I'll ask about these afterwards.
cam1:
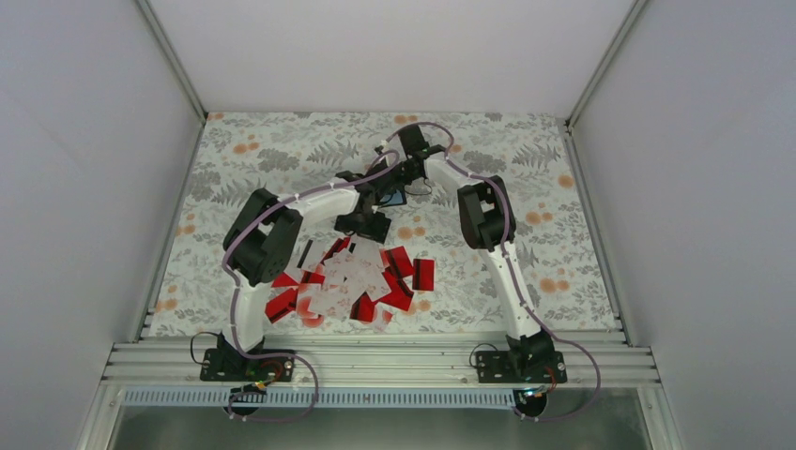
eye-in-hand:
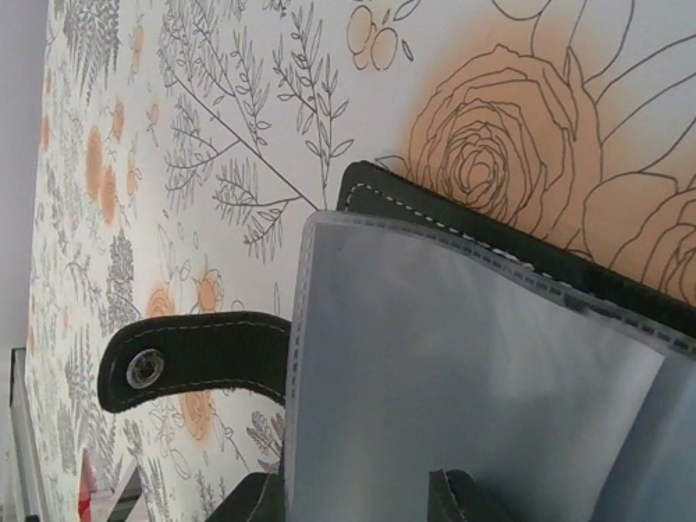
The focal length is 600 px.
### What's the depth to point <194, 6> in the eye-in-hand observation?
around 20.5 cm

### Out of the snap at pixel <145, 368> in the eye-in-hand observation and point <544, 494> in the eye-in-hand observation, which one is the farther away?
the snap at pixel <145, 368> in the eye-in-hand observation

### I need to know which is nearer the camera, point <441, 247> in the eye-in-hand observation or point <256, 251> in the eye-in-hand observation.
point <441, 247> in the eye-in-hand observation

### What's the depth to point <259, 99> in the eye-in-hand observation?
around 16.3 cm

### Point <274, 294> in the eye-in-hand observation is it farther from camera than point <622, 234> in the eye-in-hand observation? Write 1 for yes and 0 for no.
1

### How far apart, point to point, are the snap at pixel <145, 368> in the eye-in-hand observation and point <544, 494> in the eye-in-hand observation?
around 9.0 cm

